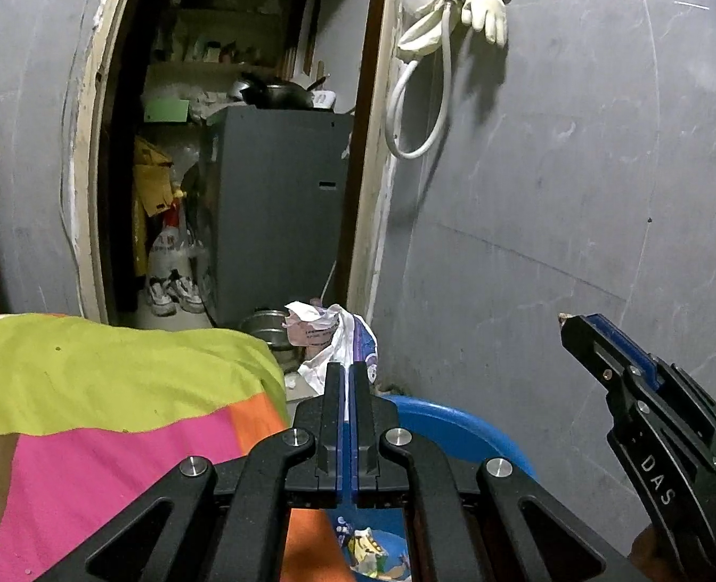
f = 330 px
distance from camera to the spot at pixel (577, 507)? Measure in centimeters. Roughly 44.2 cm.
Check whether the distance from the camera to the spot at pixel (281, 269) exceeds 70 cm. yes
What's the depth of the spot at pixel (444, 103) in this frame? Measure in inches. I'd estimate 25.8 in.
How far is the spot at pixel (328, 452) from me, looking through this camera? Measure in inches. 3.0 in.
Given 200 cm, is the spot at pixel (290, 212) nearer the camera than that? yes
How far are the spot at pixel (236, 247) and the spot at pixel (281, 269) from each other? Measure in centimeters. Somewhere around 18.6 cm.
